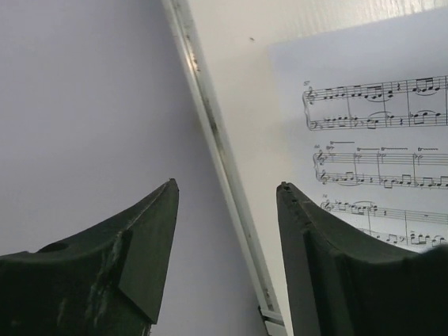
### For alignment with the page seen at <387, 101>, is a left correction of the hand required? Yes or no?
no

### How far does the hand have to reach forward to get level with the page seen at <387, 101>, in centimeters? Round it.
6

